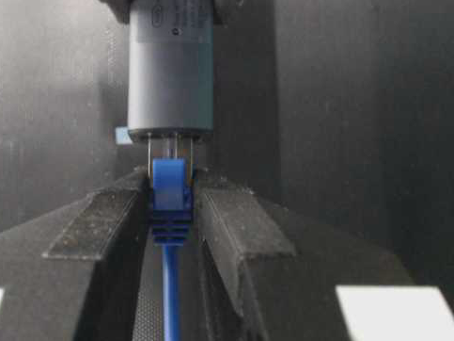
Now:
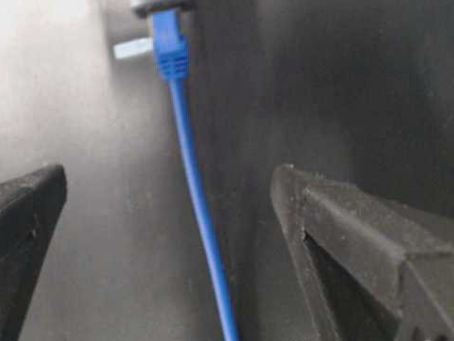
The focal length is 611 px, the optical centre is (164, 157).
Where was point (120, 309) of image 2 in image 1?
out of view
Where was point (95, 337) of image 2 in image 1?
out of view
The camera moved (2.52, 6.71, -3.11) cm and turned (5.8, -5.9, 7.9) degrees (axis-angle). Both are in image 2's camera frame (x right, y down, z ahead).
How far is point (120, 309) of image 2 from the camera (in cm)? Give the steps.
Same point in image 1: out of view, so can't triangulate
Estimated depth ≈ 23.4 cm
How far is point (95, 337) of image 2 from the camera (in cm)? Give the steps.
Same point in image 1: out of view, so can't triangulate
Estimated depth ≈ 23.3 cm
